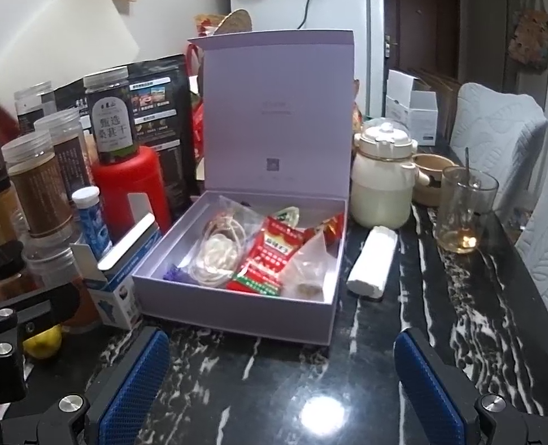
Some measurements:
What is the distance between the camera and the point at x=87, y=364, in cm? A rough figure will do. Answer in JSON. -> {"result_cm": 32}
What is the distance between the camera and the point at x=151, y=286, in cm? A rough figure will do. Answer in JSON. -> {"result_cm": 36}
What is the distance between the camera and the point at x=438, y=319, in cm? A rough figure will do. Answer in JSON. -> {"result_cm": 35}
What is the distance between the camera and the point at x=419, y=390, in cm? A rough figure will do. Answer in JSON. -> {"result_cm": 10}
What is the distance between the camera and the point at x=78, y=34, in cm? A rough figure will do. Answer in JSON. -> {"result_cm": 49}
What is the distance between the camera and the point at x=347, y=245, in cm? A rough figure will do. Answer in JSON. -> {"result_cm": 49}
